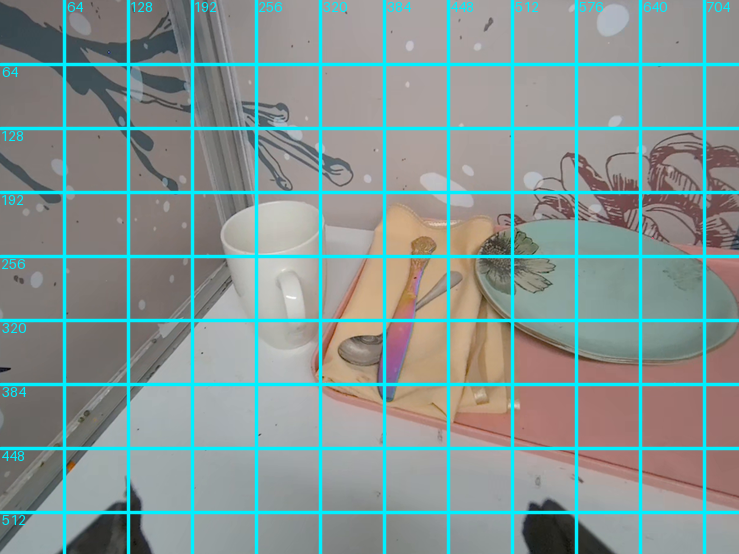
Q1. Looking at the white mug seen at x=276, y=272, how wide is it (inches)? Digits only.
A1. 3

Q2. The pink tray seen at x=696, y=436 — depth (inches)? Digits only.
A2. 10

